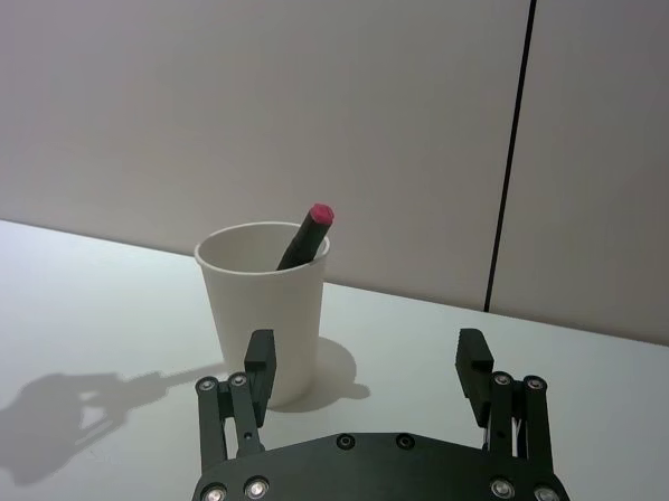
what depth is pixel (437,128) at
38.4 centimeters.
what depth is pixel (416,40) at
36.3 centimeters.
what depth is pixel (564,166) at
35.9 centimeters.
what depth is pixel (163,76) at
46.5 centimeters.
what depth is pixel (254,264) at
33.6 centimeters.
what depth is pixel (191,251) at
55.0 centimeters.
